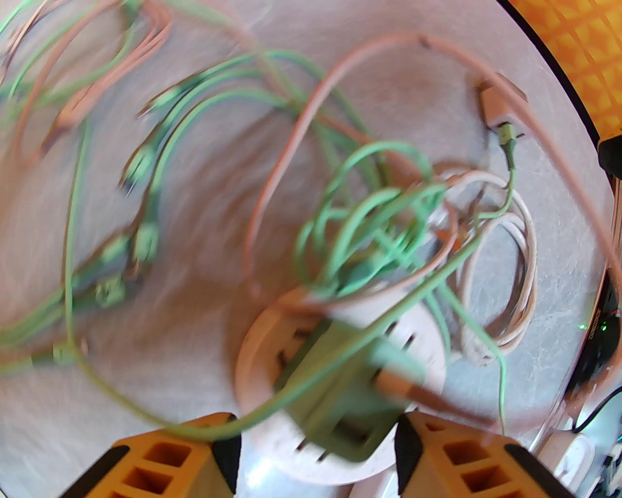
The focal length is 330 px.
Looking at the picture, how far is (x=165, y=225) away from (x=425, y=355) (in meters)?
0.136

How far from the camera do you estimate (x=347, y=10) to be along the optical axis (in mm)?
174

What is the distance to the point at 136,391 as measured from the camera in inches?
5.14

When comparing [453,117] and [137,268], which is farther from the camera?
[453,117]

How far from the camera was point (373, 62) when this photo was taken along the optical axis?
177mm

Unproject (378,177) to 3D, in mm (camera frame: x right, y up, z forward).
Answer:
(39, 45, 172)

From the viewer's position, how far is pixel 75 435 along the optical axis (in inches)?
4.58

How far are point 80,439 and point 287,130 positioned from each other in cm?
20.1

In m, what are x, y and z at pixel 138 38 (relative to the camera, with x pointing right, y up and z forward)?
(-0.099, 0.129, 0.133)

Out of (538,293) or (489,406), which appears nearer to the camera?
(489,406)

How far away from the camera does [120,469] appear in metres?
0.051

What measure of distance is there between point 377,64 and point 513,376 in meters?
0.250

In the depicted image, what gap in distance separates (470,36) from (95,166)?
314 millimetres

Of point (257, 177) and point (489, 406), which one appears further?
point (489, 406)

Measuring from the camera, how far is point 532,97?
239mm

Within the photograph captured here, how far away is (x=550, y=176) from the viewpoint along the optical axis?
23.5cm

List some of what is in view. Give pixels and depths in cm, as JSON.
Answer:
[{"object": "square green plug", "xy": [335, 389], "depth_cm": 8.4}, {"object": "round white socket", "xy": [255, 375], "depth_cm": 12.7}]

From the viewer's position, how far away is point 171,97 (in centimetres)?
13.9
